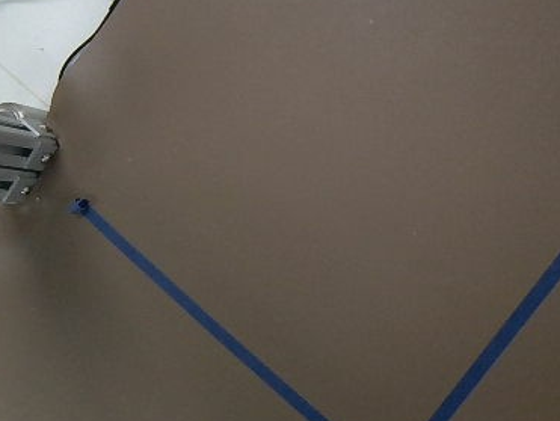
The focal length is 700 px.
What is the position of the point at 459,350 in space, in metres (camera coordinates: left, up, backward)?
(-0.121, -0.095, -0.465)

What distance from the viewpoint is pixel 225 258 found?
0.54m

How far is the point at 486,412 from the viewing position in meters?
0.46

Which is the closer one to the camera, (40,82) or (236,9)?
(236,9)

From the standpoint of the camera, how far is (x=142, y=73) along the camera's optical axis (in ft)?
1.88

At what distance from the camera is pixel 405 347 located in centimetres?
48.0

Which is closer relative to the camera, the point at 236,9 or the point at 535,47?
the point at 535,47

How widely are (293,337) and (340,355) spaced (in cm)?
3.8

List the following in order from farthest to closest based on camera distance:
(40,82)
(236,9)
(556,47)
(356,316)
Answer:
(40,82), (236,9), (356,316), (556,47)

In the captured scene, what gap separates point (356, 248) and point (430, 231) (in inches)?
2.14

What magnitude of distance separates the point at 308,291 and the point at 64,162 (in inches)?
9.48

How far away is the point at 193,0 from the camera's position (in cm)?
55.6

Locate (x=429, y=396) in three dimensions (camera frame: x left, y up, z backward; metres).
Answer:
(-0.102, -0.126, -0.472)

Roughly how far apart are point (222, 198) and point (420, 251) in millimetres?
158

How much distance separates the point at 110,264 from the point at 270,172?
0.514 feet

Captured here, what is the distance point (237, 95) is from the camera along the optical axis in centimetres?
53.8

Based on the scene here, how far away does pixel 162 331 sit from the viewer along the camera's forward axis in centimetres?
55.4

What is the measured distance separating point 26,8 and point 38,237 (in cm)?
28.9

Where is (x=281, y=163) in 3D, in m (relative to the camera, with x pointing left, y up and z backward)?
(-0.001, 0.035, -0.522)

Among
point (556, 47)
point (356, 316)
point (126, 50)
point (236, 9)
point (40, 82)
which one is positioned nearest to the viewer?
point (556, 47)

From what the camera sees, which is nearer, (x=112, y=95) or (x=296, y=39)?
(x=296, y=39)

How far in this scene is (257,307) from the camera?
0.52 m

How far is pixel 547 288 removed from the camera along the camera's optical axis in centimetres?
44.6
